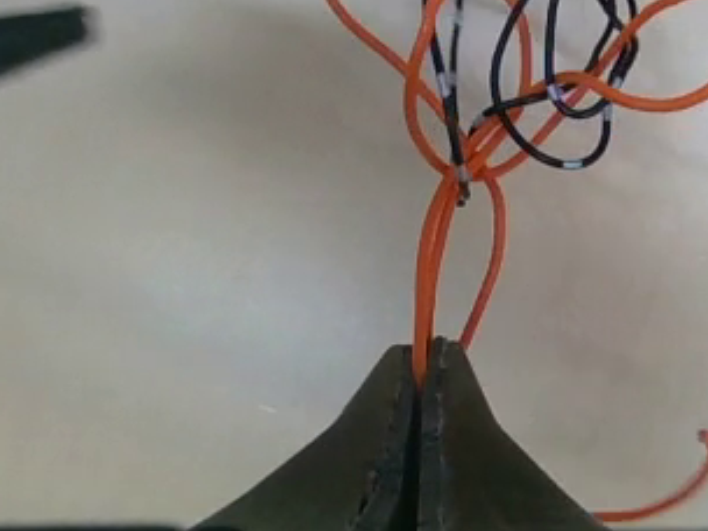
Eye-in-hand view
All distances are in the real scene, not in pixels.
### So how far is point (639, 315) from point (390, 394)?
Roughly 95 mm.

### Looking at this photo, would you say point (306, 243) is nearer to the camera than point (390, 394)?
Nope.

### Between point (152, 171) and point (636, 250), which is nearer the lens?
Point (636, 250).

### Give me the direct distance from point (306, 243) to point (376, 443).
Roughly 120 mm.

